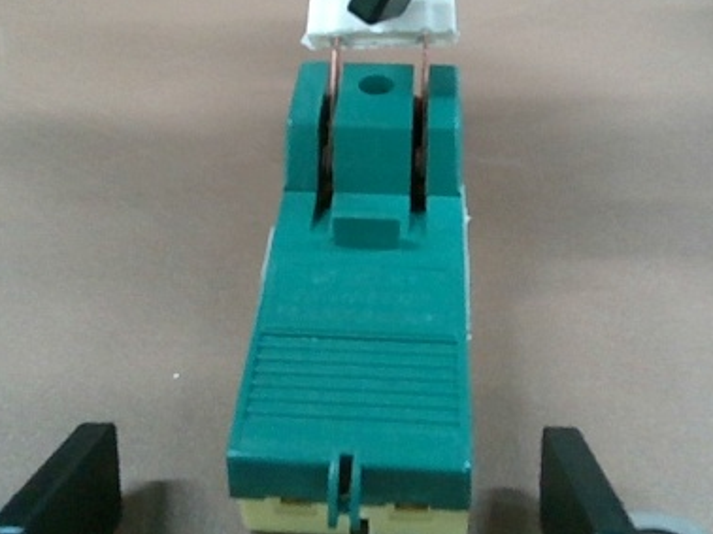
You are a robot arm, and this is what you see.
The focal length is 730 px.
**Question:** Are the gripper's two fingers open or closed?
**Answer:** Open, spread apart

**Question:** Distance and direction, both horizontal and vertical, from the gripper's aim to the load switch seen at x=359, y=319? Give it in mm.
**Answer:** 7 right, 39 up

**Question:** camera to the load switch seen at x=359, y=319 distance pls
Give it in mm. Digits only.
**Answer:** 146

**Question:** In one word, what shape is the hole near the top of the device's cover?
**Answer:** Round

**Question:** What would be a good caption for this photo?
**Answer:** A teal electrical switch with copper blades lies on a plain brown surface.

